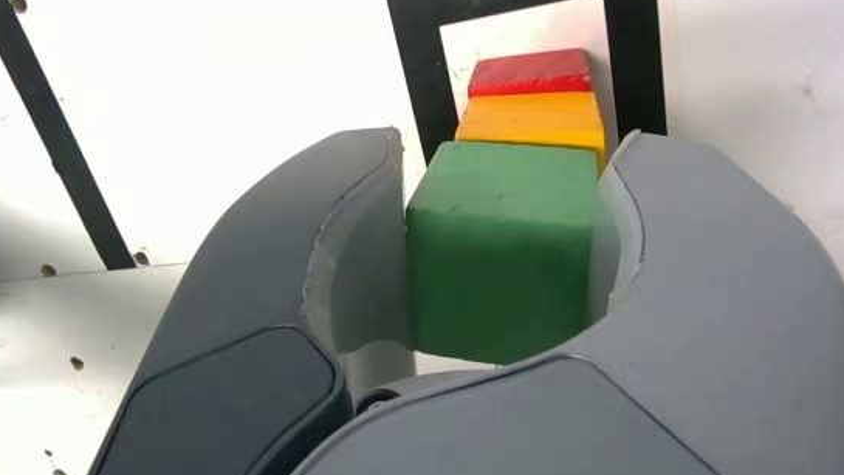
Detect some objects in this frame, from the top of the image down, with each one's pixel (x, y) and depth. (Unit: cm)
1. red block: [562, 70], 20.3 cm
2. yellow block: [564, 119], 17.0 cm

